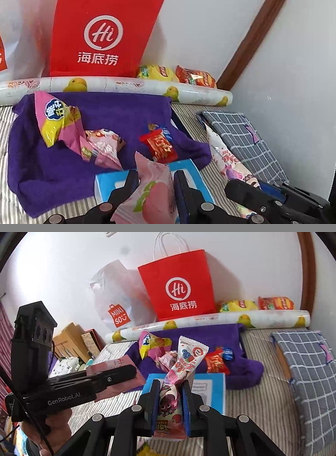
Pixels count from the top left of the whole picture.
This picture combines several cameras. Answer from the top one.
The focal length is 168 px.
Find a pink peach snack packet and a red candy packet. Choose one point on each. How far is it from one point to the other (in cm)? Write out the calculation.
Pink peach snack packet: at (155, 202), depth ≈ 8.6 cm
Red candy packet: at (158, 147), depth ≈ 30.7 cm
Difference across the image ≈ 1.1 cm
Depth difference = 30.7 - 8.6 = 22.1 cm
Straight-line distance = sqrt(difference across the image^2 + depth difference^2) = sqrt(1.1^2 + 22.1^2) = 22.1 cm
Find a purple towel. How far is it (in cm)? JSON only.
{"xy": [54, 167], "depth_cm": 22.7}
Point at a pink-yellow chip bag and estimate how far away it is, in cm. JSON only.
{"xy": [60, 120], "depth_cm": 22.8}
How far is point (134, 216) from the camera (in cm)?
7.3
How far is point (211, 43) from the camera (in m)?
0.554
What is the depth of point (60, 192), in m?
0.185
